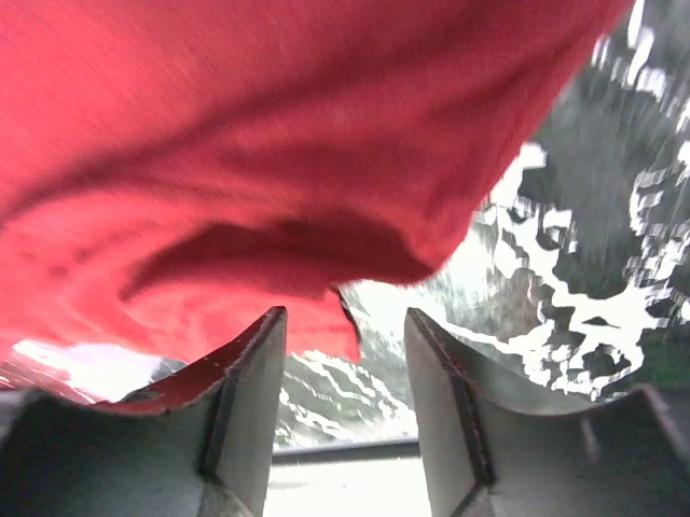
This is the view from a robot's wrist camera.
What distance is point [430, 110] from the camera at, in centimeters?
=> 10.4 centimeters
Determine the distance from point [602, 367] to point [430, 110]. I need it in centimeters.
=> 15.2 centimeters
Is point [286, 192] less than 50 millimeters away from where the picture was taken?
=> nope
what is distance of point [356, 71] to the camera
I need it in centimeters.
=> 10.1 centimeters
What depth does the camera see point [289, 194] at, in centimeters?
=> 12.7 centimeters
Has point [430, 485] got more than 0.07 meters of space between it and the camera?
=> yep
